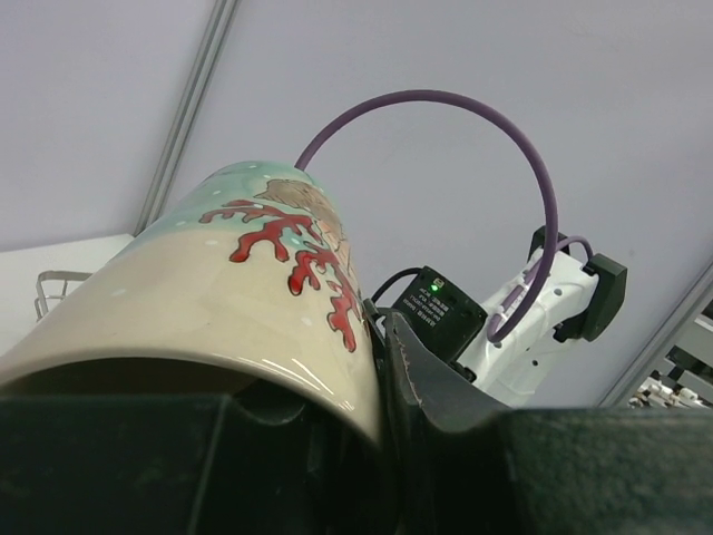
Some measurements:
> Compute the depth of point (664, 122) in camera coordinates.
About 712 mm.
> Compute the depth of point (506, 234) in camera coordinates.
About 811 mm.
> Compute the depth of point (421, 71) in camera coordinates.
About 795 mm.
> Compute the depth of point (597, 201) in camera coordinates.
About 761 mm.
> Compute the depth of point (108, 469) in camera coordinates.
About 31 mm.
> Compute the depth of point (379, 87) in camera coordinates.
About 820 mm.
